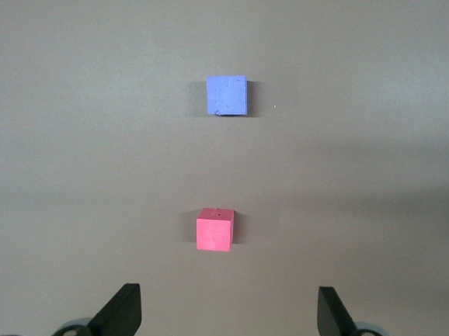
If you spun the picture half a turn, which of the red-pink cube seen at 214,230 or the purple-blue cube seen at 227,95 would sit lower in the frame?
The purple-blue cube
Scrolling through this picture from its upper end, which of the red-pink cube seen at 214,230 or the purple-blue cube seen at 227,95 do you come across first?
The purple-blue cube
